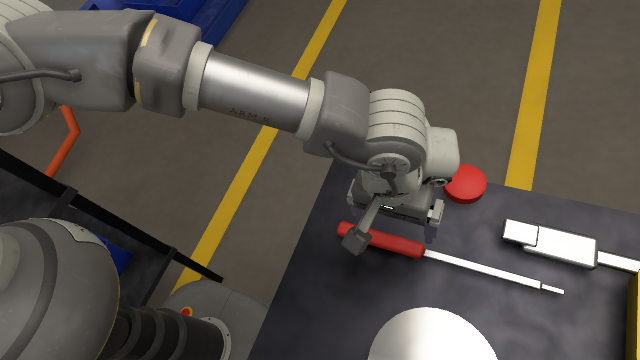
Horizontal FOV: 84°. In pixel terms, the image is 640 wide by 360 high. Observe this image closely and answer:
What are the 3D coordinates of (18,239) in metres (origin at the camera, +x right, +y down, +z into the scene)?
(-0.487, 0.096, 0.576)

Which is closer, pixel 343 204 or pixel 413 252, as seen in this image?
pixel 413 252

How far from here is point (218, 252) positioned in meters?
1.637

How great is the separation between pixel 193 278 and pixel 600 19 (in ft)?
7.783

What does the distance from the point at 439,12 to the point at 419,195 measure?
2.046 metres

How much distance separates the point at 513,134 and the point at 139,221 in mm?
1855

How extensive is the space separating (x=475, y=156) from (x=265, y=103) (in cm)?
149.2

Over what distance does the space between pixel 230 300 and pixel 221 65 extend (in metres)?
1.103

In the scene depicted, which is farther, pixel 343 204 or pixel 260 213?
pixel 260 213

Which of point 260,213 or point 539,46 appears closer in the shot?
point 260,213

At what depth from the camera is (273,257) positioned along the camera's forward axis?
1566mm

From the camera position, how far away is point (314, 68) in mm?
2100

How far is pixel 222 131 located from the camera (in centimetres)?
200.9

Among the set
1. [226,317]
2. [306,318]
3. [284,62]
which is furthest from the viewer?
[284,62]

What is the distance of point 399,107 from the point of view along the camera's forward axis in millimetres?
324

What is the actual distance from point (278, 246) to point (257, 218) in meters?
0.184

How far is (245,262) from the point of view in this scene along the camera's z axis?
5.195ft

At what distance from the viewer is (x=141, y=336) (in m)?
0.824

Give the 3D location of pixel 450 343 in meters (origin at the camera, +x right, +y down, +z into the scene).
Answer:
(0.183, 0.229, 0.499)

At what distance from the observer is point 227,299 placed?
1245mm

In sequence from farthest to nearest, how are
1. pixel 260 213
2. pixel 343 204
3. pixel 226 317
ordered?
1. pixel 260 213
2. pixel 226 317
3. pixel 343 204

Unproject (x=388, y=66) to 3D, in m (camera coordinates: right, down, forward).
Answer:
(0.380, -0.630, 1.979)

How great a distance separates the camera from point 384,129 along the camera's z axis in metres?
0.313
